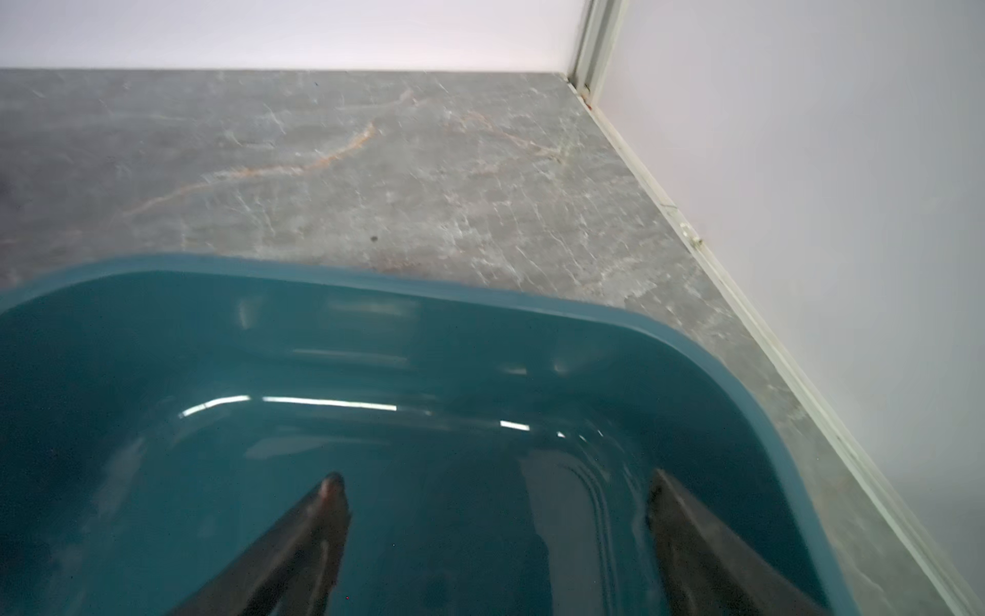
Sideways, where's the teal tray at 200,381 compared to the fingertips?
13.0 centimeters left, approximately.
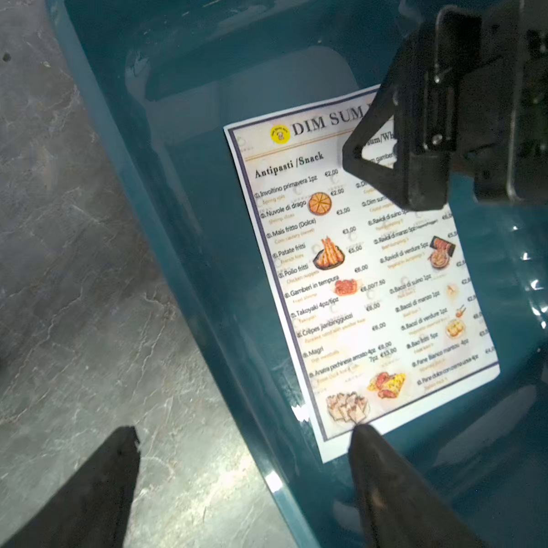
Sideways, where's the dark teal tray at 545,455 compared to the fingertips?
18.3 centimeters right, approximately.
